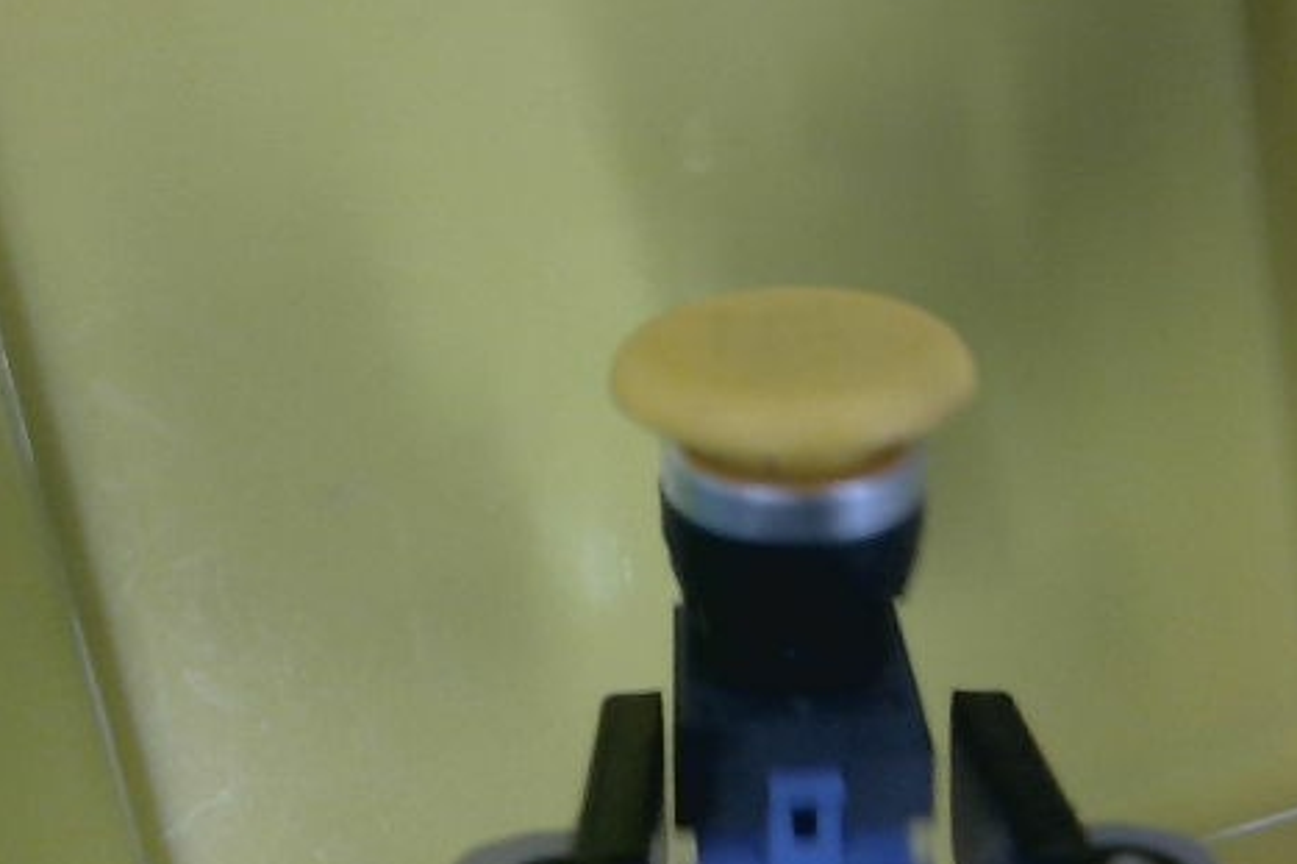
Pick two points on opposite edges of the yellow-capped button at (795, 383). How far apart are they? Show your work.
Real size ≈ 4.3 cm
Opposite edges: (612, 383), (973, 383)
Size in pixels = 973 - 612 = 361 px
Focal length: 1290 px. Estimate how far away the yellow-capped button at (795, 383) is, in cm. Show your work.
Distance from the camera = focal length · real size / size in pixels = 1290 · 4.3 / 361 = 15.4 cm
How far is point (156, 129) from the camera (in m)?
0.191
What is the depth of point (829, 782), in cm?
13.3
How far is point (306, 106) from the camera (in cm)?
19.4
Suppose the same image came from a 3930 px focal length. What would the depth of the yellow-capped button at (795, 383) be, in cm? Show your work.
Distance from the camera = focal length · real size / size in pixels = 3930 · 4.3 / 361 = 46.8 cm
